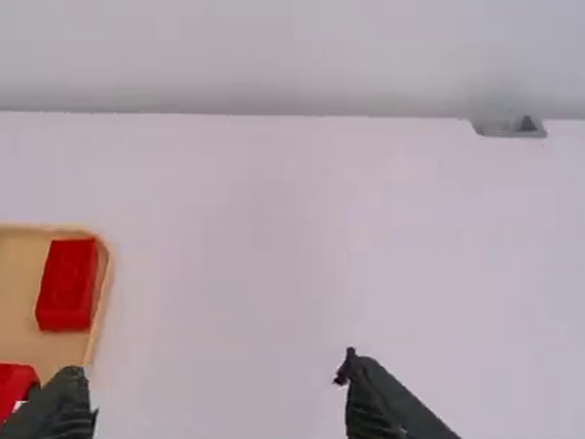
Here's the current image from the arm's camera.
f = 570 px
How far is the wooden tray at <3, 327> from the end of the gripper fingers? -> Approx. 320 millimeters.
